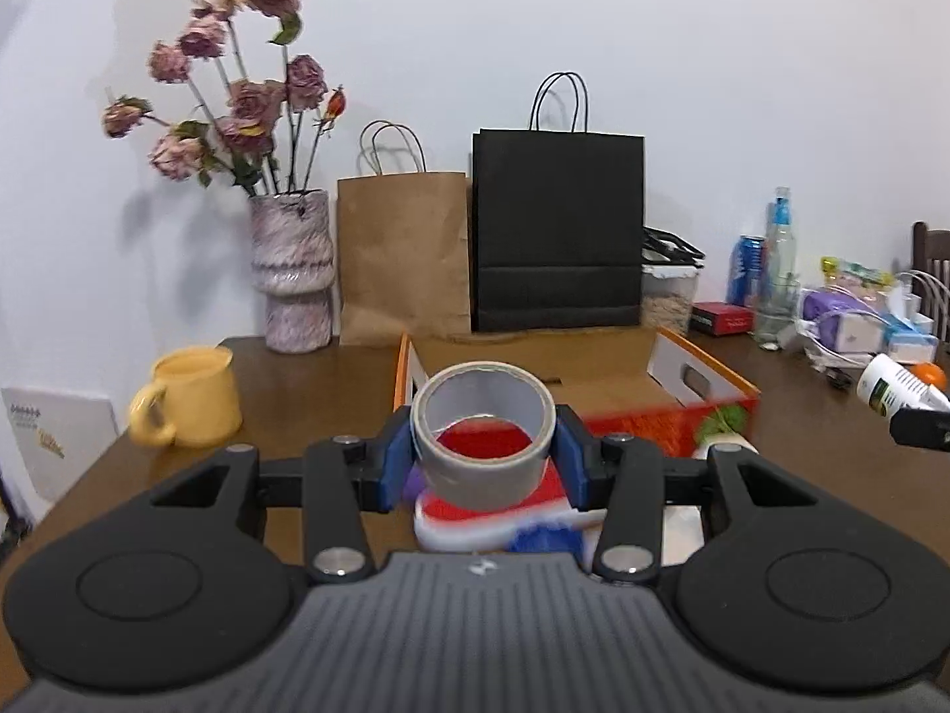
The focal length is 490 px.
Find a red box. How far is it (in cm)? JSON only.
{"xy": [712, 318], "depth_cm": 78.1}
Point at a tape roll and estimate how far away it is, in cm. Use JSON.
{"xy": [475, 390], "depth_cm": 16.1}
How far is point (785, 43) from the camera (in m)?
0.774
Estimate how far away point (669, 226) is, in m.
0.841
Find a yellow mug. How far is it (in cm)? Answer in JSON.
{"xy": [189, 402], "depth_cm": 42.2}
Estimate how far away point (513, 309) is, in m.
0.730
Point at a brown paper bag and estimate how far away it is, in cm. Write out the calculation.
Location: (401, 225)
Opposite edges: (338, 258), (467, 255)
Apparent size = √((467 - 338)² + (258 - 255)²) = 129 px
Physical size ≈ 20.7 cm
Depth = focal length × physical size / apparent size = 490 × 20.7 / 129 = 78.6 cm
